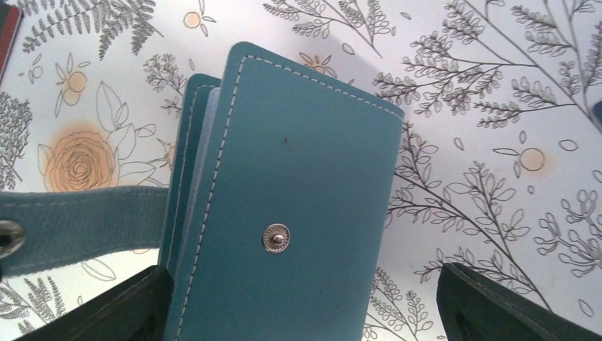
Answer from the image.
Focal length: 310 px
Query: If a grasp were aimed at the exact centre of this view, on which side of the gripper would the snap stud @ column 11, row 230 be, right or left?
Result: Left.
Query: The snap stud would end up on which side, left or right, if the picture were turned through 360°?
Result: Left.
